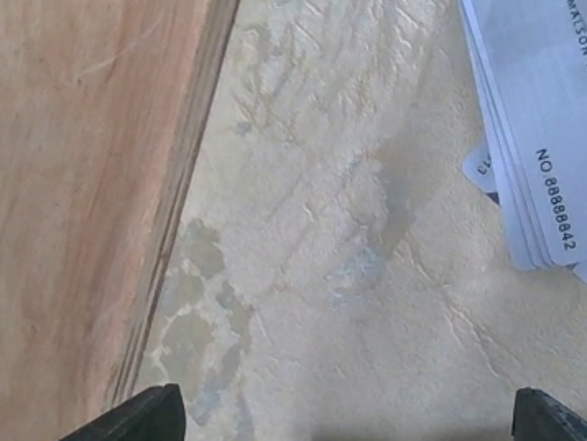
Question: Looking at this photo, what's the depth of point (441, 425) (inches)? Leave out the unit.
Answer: 8.0

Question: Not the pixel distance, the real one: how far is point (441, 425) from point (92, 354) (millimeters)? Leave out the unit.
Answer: 122

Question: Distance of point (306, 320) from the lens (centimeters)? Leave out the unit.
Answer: 22.4

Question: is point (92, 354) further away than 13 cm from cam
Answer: yep

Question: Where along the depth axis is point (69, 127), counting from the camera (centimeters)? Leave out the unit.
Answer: 24.7

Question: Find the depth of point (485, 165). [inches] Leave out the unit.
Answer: 7.6

